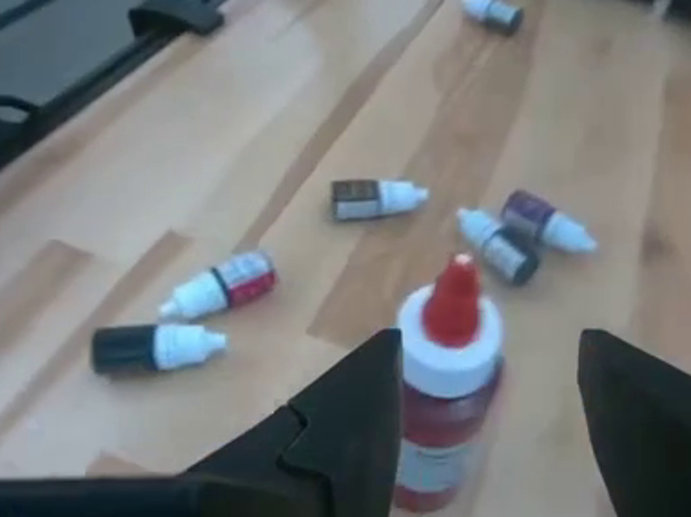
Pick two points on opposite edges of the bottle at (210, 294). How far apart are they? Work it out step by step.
Real size ≈ 4.9 cm
Edge pixels: (161, 319), (270, 264)
Apparent size = sqrt((270 - 161)^2 + (319 - 264)^2) = 122 px
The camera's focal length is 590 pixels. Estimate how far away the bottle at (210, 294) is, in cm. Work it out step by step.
Distance = focal length * real size / apparent size = 590 * 4.9 / 122 = 23.7 cm
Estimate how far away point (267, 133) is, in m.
0.338
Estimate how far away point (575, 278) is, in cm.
29.0
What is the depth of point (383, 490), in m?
0.087
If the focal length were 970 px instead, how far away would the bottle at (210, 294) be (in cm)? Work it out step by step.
Distance = focal length * real size / apparent size = 970 * 4.9 / 122 = 39.0 cm
